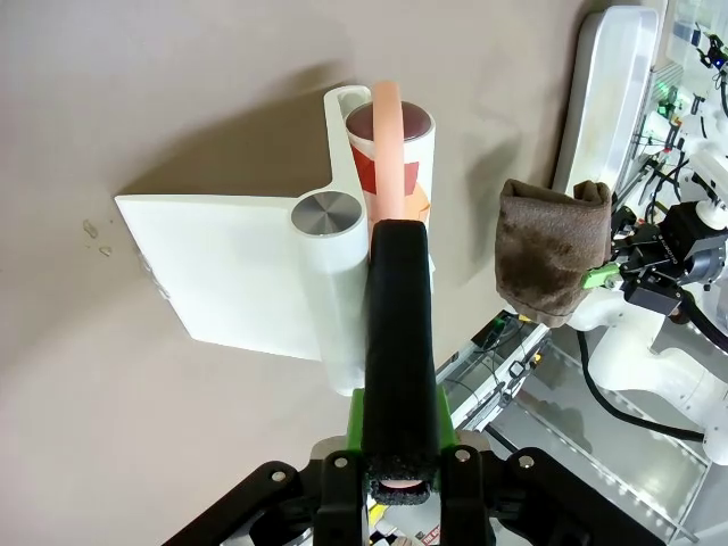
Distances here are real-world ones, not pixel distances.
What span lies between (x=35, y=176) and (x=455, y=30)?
25.0 cm

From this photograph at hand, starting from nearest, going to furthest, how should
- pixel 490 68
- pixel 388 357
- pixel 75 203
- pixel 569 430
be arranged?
1. pixel 388 357
2. pixel 75 203
3. pixel 490 68
4. pixel 569 430

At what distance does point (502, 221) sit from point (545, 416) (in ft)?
10.580

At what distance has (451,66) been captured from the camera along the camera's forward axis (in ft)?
0.814

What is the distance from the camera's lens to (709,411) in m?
0.618

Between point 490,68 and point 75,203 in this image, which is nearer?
point 75,203

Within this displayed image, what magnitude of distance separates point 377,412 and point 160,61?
15.1 cm

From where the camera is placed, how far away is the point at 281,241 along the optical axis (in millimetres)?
151

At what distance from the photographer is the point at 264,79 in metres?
0.172

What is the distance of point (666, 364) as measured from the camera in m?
0.681

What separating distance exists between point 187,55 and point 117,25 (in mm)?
34

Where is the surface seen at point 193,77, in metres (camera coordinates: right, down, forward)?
(-0.071, -0.085, 0.149)

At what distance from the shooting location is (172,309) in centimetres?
20.9

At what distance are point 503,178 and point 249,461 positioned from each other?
373 mm

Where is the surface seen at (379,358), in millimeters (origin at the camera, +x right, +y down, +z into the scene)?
(4, 21, 108)

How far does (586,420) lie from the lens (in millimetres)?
2893

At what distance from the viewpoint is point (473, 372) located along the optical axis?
112.9 cm

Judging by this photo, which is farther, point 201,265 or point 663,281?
point 663,281

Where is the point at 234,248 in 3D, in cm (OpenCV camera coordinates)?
(-5.1, -1.2, 15.9)

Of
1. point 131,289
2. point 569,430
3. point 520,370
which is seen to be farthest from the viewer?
point 569,430

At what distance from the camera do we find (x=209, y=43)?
0.144 meters

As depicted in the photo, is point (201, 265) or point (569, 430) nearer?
point (201, 265)

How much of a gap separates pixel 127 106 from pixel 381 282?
12.2cm
